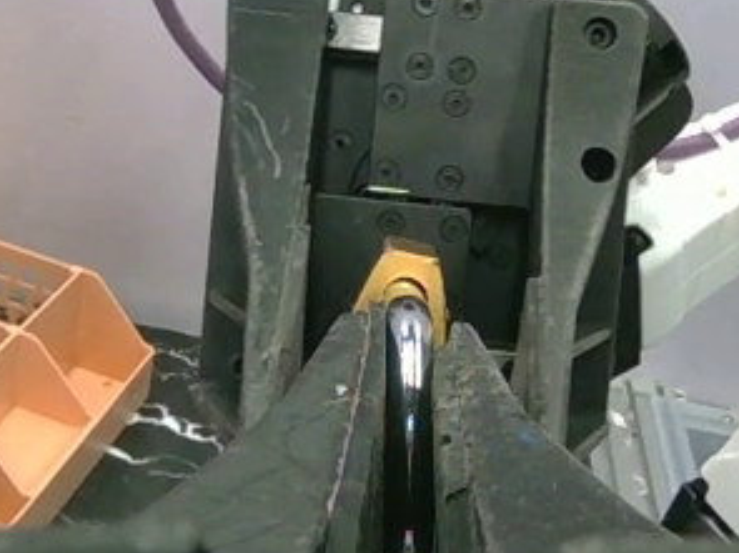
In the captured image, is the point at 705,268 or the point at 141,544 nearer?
the point at 141,544

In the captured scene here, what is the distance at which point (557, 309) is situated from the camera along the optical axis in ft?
0.672

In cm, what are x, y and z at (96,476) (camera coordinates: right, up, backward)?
(-18.1, -13.3, -74.1)

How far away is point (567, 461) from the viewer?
96 millimetres

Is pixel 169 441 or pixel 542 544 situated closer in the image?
pixel 542 544

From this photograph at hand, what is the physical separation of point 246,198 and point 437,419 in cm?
11.8

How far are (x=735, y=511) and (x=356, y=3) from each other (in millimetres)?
441

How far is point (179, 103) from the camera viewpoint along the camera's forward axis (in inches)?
32.18

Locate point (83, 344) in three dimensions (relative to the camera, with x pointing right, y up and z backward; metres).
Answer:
(-0.203, -0.047, -0.790)

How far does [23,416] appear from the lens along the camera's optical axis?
73.2 centimetres

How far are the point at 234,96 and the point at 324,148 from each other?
0.027 m

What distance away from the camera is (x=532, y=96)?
24.7 cm

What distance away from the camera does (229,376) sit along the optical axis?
250 millimetres

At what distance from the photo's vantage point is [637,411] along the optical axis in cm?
91.1

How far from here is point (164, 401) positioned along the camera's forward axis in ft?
2.667

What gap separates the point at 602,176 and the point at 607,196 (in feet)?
0.033

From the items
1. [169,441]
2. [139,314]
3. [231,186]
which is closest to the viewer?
[231,186]

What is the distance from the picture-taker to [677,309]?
15.79 inches

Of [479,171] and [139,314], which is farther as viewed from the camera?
[139,314]

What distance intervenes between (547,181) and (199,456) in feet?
1.932

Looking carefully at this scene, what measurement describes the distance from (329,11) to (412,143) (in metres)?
0.035

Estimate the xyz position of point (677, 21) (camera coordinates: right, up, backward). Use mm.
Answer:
(222, 184, -759)

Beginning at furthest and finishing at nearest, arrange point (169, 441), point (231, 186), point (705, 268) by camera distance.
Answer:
point (169, 441) > point (705, 268) > point (231, 186)
